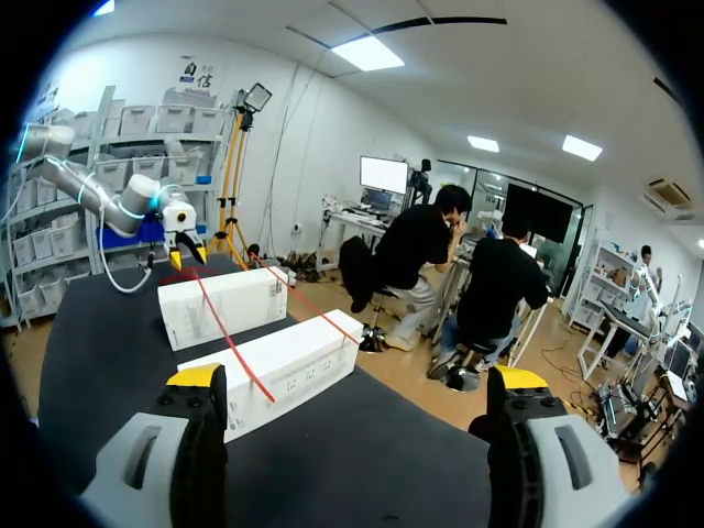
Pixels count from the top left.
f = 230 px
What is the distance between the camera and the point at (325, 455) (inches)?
~9.2 in
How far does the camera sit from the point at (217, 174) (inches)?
~62.6 in
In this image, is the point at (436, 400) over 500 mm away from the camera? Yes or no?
yes
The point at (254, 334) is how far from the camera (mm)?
~441 mm
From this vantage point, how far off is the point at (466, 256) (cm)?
~161.9 cm
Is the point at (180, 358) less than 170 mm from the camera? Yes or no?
no
